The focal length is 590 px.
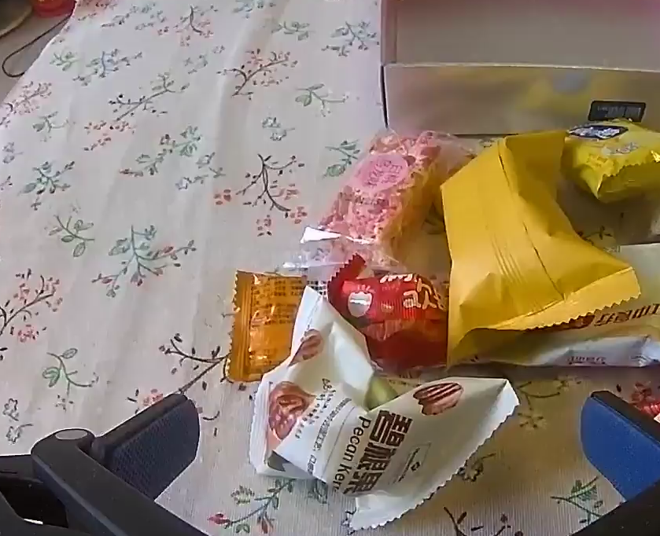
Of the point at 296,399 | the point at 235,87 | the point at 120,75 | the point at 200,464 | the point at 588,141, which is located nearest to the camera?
the point at 296,399

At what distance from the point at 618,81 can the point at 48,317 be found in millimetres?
320

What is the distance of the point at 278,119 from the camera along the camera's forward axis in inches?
13.73

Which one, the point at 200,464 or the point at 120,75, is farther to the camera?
the point at 120,75

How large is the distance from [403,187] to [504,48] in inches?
6.57

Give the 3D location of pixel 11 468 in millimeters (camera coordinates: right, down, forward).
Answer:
(-56, 34, 87)

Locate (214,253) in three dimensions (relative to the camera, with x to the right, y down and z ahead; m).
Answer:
(-0.058, -0.007, 0.290)

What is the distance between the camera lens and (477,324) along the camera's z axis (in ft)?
0.663

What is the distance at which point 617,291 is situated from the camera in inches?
6.72

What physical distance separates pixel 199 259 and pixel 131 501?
0.219 meters

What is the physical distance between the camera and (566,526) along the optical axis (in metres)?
0.185

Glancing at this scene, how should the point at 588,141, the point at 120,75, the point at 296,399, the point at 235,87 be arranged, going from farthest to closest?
the point at 120,75
the point at 235,87
the point at 588,141
the point at 296,399

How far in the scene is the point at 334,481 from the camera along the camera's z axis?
171 millimetres

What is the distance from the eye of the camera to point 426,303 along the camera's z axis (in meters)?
0.210

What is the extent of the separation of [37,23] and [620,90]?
1.441 m

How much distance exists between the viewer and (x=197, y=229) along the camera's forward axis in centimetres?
30.2

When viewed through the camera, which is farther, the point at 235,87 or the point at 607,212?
the point at 235,87

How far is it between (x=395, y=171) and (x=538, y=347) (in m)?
0.107

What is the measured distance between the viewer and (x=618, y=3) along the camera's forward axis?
387 millimetres

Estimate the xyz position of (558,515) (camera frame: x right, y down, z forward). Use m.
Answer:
(0.080, 0.091, 0.187)

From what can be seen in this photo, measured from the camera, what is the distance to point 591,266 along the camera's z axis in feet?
0.586

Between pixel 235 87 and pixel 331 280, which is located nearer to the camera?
pixel 331 280

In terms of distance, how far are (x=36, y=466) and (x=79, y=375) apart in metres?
0.186
